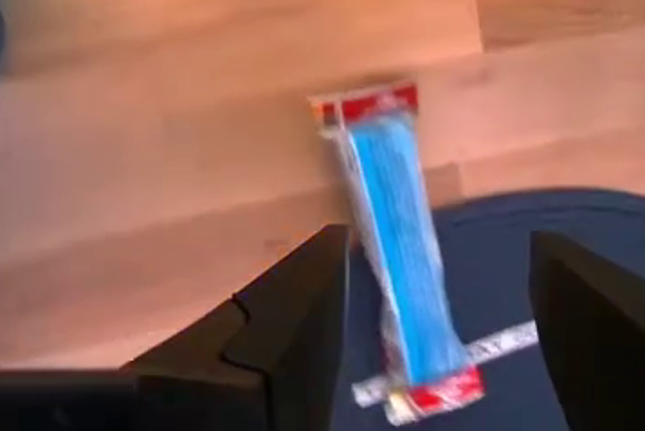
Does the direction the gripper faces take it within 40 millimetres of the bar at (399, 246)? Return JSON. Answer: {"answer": false}
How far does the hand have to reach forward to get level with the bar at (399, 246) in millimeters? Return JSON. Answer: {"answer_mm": 107}
